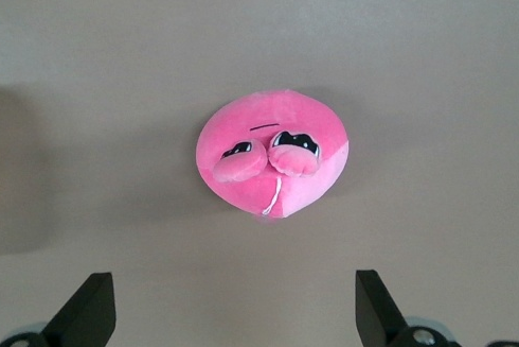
<question>Estimate the left/right move needed to align the gripper with the toy at column 272, row 151. [centimeters]</question>
<answer>Right: 2.4 centimetres</answer>
<question>gripper pushed 50 centimetres where it points... still short of the toy at column 272, row 151? Reply YES or NO.</question>
<answer>NO</answer>
